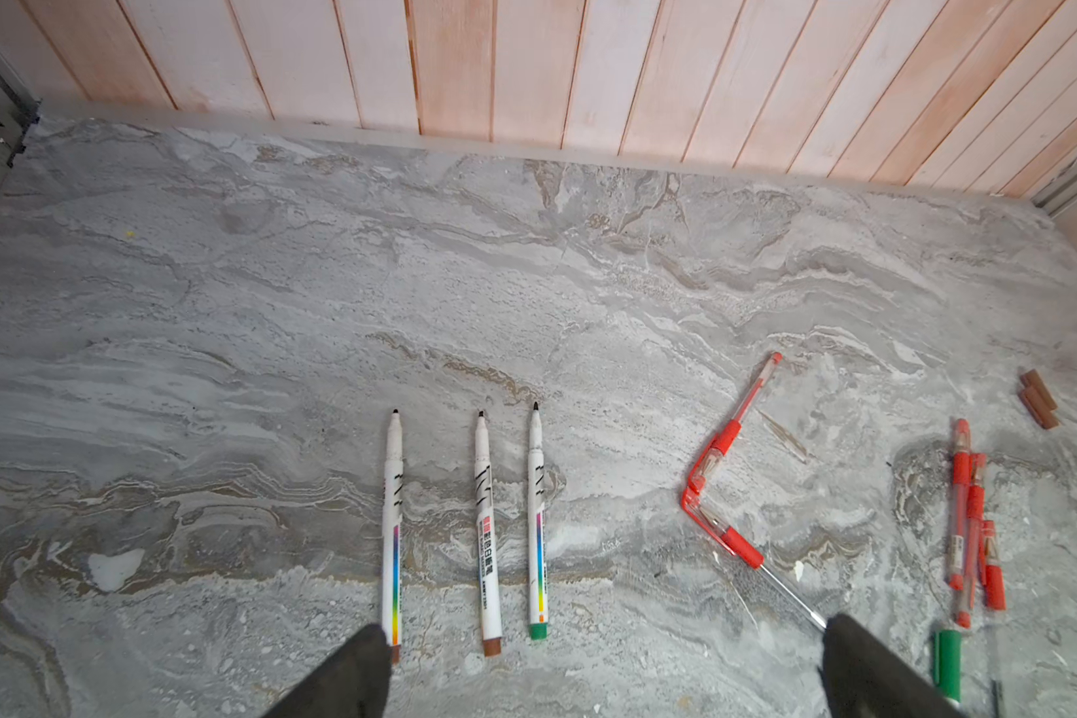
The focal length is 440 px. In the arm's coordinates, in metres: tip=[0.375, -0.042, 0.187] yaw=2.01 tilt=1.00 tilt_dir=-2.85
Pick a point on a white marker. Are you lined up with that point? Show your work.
White marker: at (489, 576)
Spot straight below the gripper: (528, 656)
Gap right in the image ≈ -0.026 m
Gap up in the image ≈ 0.037 m
Image right, in the arm's axes = (cos(yaw), sin(yaw)) = (cos(2.01), sin(2.01)) = (-0.425, 0.905)
Image up, in the arm's axes = (-sin(yaw), cos(yaw)) = (-0.905, -0.425)
Move = gap right * image right + gap up * image up = -0.026 * (-0.425, 0.905) + 0.037 * (-0.905, -0.425) = (-0.022, -0.039) m
Target = tip + move = (0.375, -0.042) + (-0.022, -0.039) = (0.353, -0.081) m
Length of the move = sqrt((-0.022)^2 + (-0.039)^2) = 0.045 m
Lined up (within 0.02 m)? 0.045 >= 0.02, so no
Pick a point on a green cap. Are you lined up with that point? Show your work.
Green cap: at (947, 654)
Spot straight below the gripper: (528, 656)
Gap right in the image ≈ 0.280 m
Gap up in the image ≈ -0.002 m
Image right, in the arm's axes = (cos(yaw), sin(yaw)) = (cos(2.01), sin(2.01)) = (-0.425, 0.905)
Image up, in the arm's axes = (-sin(yaw), cos(yaw)) = (-0.905, -0.425)
Move = gap right * image right + gap up * image up = 0.280 * (-0.425, 0.905) + (-0.002) * (-0.905, -0.425) = (-0.117, 0.254) m
Target = tip + move = (0.375, -0.042) + (-0.117, 0.254) = (0.258, 0.212) m
Length of the move = sqrt((-0.117)^2 + 0.254^2) = 0.280 m
Lined up (within 0.02 m)? 0.280 >= 0.02, so no
